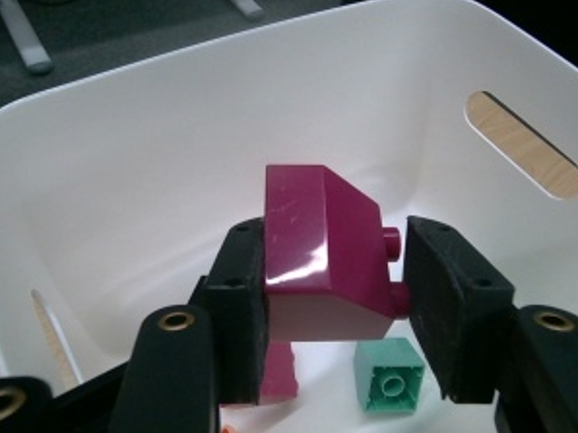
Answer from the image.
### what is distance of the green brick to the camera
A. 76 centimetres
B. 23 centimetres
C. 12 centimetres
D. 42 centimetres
B

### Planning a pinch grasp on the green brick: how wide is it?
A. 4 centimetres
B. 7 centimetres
A

